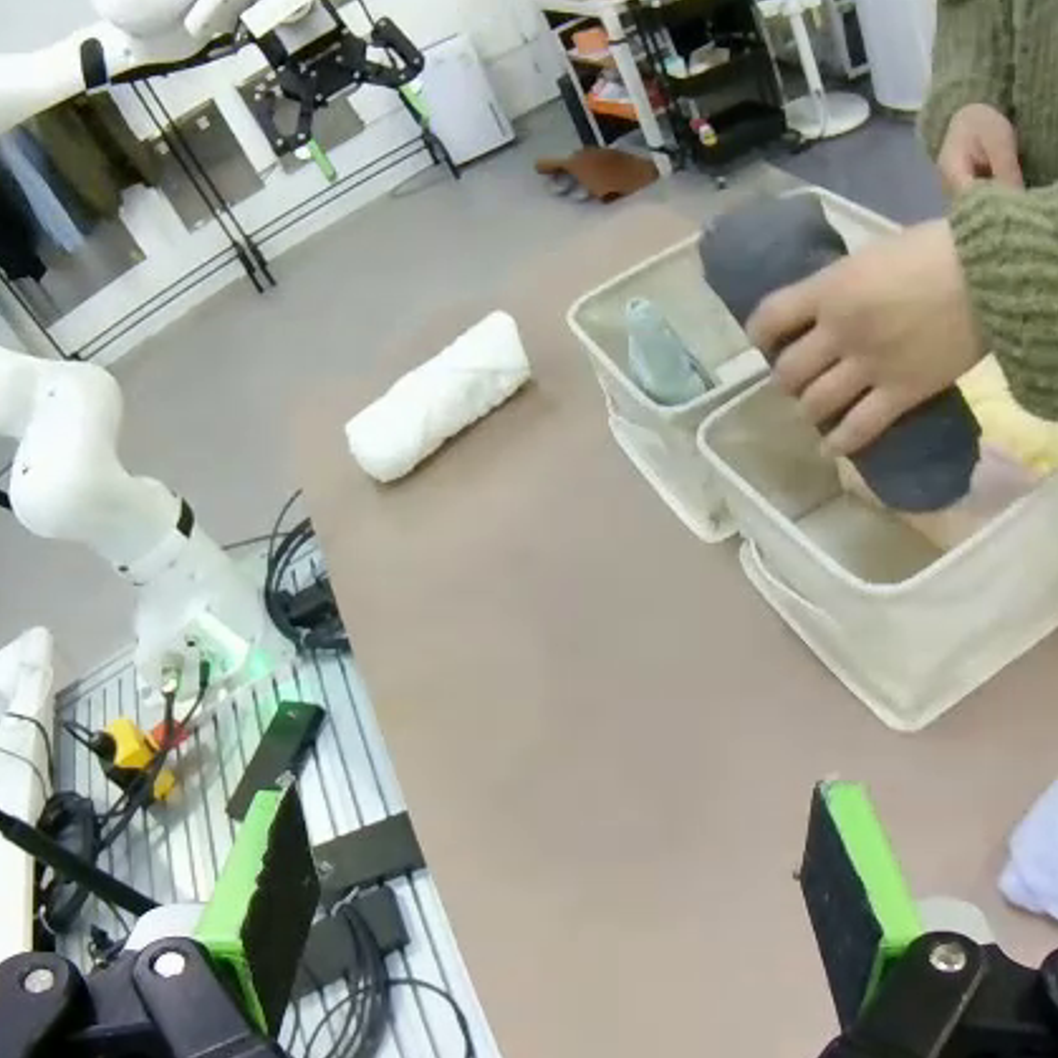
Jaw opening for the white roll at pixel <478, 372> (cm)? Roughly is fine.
Around 8 cm.
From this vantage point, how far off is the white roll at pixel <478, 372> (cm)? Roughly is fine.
Around 95 cm.
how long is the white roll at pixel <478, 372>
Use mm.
Around 213 mm.
